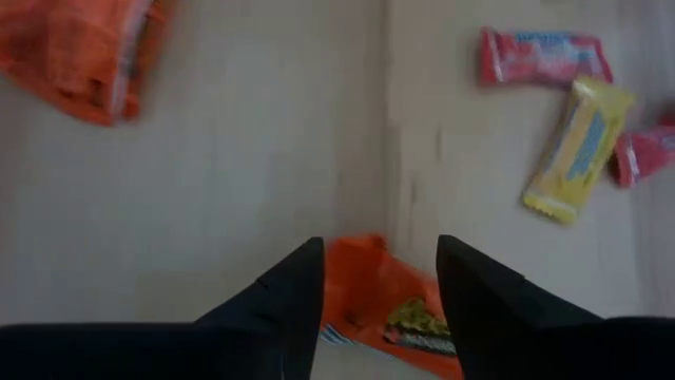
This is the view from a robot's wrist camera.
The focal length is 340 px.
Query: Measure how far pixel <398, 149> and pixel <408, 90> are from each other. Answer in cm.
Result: 2.5
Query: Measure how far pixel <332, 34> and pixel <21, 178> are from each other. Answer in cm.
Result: 11.9
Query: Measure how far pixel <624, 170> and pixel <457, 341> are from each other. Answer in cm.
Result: 11.8
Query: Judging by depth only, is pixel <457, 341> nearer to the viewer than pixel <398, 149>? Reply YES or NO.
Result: YES.
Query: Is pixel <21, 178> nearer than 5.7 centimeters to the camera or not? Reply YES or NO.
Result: NO.
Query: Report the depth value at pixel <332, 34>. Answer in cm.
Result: 13.7
